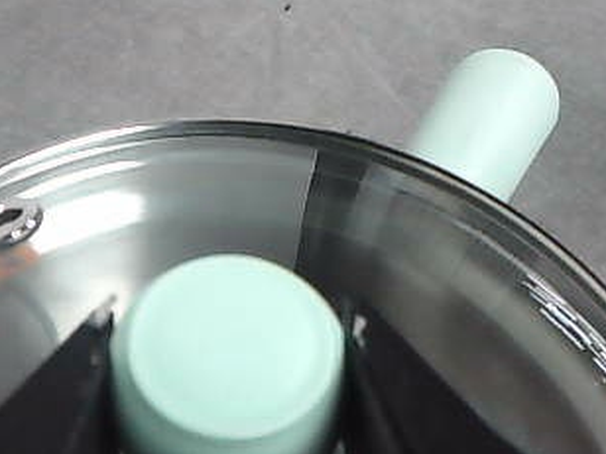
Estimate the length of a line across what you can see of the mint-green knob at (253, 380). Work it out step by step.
Real size ≈ 2.7 cm
Edge pixels: (113, 380), (339, 380)
Apparent size = 339 - 113 = 226 px
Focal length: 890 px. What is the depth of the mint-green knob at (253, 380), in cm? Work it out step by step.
Depth = focal length × real size / apparent size = 890 × 2.7 / 226 = 10.6 cm
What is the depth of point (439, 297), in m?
0.181
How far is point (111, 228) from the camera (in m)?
0.184
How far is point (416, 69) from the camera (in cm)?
42.5
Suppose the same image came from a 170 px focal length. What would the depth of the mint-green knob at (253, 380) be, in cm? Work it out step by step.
Depth = focal length × real size / apparent size = 170 × 2.7 / 226 = 2.0 cm
